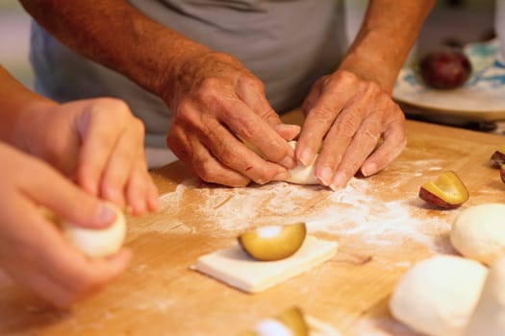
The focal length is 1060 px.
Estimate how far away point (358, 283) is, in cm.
71.9
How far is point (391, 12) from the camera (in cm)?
105.3
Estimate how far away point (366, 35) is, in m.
1.034
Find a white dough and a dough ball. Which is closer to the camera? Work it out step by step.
White dough: at (264, 272), depth ≈ 71.5 cm
Dough ball: at (98, 236), depth ≈ 64.7 cm
Compare the depths: 64.7 < 71.5
Answer: dough ball
